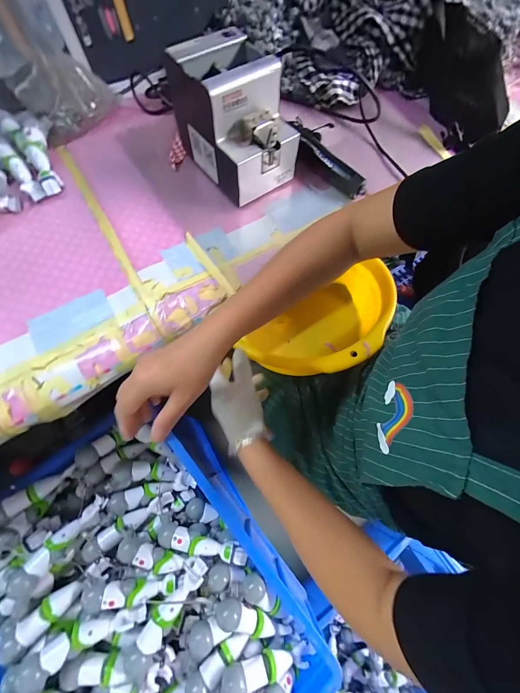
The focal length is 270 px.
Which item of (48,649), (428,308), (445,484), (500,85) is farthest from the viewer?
(500,85)

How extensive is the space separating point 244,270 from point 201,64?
30.0 cm

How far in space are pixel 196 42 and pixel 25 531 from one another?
0.768m

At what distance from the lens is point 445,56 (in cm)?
56.4

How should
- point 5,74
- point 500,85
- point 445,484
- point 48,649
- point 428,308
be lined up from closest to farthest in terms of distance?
point 445,484 → point 428,308 → point 48,649 → point 5,74 → point 500,85

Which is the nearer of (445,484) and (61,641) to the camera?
(445,484)

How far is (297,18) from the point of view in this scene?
1.940 ft

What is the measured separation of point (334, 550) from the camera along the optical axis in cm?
27.2

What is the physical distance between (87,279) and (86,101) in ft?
1.174

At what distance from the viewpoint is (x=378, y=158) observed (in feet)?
1.716

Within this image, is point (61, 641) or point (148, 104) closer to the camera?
point (61, 641)

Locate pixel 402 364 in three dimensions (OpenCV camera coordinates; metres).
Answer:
(0.138, 0.017, 0.261)

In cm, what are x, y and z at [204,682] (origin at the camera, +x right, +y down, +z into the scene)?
(-7.8, 46.9, 37.7)

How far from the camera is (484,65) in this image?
1.767 ft

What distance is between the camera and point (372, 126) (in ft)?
1.693

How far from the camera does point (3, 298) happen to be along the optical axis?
39.0 cm

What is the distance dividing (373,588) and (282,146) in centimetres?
57.1

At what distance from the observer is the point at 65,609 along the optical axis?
0.391 metres

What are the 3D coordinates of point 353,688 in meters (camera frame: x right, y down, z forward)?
(0.271, 0.993, 0.786)

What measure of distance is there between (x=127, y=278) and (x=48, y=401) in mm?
196

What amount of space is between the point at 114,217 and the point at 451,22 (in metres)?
0.782

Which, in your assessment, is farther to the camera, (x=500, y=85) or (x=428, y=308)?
(x=500, y=85)

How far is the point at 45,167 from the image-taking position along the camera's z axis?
1.499 ft
